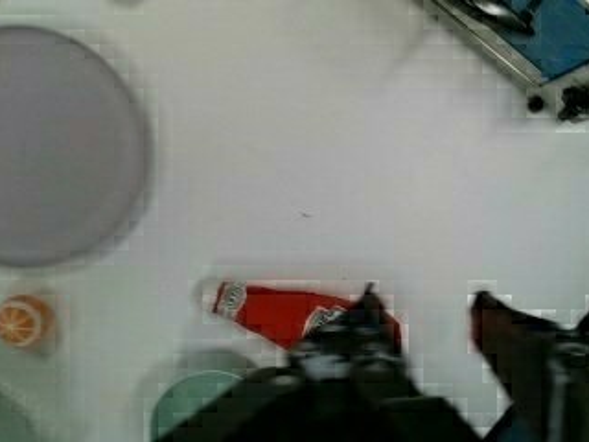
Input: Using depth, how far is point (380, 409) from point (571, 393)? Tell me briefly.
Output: distance from point (380, 409) to point (571, 393) is roughly 2.0 in
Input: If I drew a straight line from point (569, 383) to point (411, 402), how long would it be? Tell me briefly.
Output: The segment joining point (569, 383) and point (411, 402) has a length of 1.8 in.
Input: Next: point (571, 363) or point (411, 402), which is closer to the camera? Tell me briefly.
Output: Of point (571, 363) and point (411, 402), nearest the camera position is point (411, 402).
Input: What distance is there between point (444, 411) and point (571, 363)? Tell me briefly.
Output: The actual distance between point (444, 411) and point (571, 363) is close to 1.9 in.
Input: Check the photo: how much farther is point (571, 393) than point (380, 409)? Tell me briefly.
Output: Along the optical axis, point (571, 393) is offset behind point (380, 409) by 1.0 in.
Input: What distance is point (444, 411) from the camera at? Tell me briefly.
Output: From the lens, point (444, 411) is about 3.4 in away.
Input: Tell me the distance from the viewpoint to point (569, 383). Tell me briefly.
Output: Point (569, 383) has a depth from the camera of 4.5 in.
